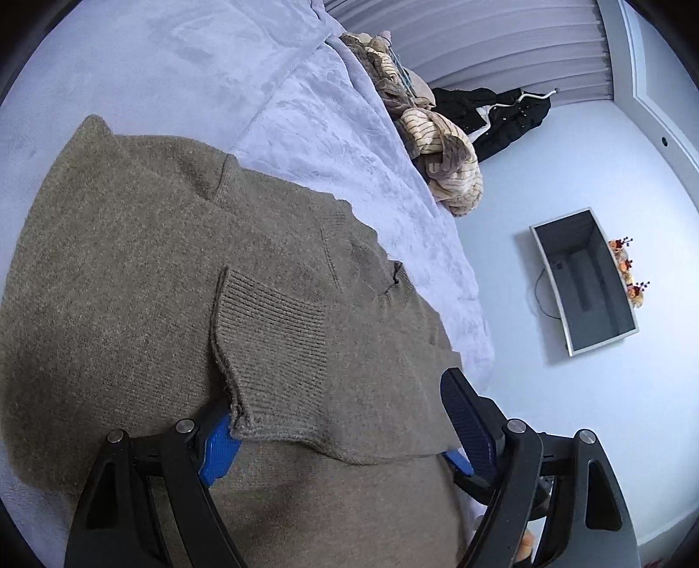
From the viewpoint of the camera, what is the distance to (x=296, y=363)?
0.455ft

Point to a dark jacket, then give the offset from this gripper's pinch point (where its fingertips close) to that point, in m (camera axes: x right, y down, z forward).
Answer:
(502, 117), offset (0.983, -1.214, 1.137)

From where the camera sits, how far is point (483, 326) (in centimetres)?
60.2

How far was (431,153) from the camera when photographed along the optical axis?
568mm

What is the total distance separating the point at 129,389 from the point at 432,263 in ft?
1.37

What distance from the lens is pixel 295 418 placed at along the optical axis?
0.410 feet

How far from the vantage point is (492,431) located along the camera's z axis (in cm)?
6.9

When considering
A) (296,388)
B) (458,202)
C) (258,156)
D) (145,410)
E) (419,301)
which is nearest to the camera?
(145,410)

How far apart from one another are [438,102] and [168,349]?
1.85 meters

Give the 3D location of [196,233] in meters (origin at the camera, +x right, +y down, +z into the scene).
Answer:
(-0.072, -0.030, 0.107)

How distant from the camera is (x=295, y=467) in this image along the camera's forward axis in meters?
0.12

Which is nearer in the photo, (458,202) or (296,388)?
(296,388)

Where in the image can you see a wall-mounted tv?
(586, 284)

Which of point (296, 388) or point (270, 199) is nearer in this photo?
point (296, 388)

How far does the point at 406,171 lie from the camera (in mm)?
454

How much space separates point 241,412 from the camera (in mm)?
92

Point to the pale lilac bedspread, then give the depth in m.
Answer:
(331,144), 0.256 m

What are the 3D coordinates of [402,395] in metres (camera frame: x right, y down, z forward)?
(0.045, 0.087, 0.227)

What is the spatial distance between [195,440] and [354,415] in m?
0.12

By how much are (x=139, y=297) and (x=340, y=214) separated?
162 millimetres
